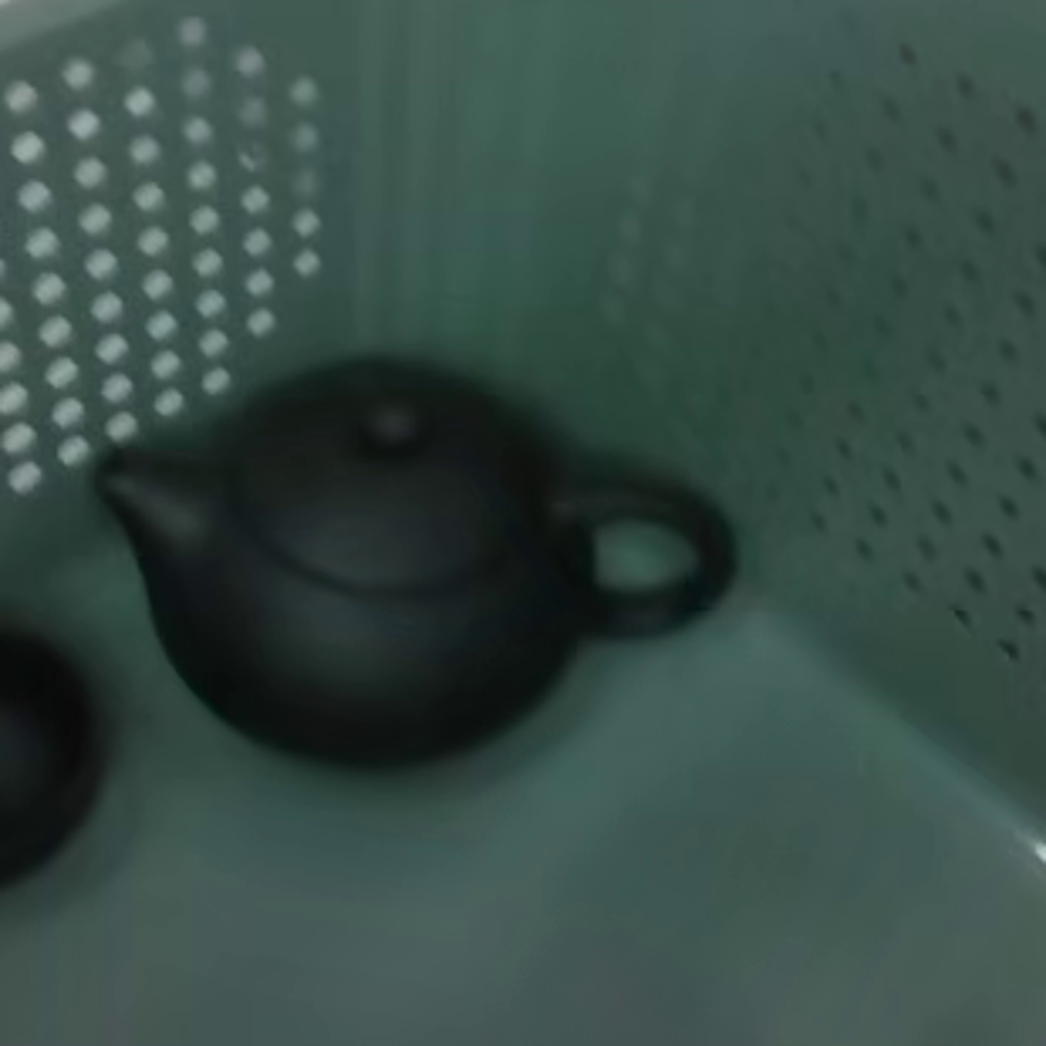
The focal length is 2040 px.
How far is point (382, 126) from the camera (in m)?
0.35
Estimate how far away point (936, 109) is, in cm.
29.4
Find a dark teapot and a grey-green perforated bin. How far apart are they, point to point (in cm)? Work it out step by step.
Dark teapot: pixel (376, 585), depth ≈ 35.0 cm
Grey-green perforated bin: pixel (517, 45), depth ≈ 34.1 cm
Difference in the image plane ≈ 9.5 cm
Depth difference = 35.0 - 34.1 = 0.9 cm
Distance = sqrt(difference in the image plane^2 + depth difference^2) = sqrt(9.5^2 + 0.9^2) = 9.5 cm
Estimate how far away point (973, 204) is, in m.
0.30
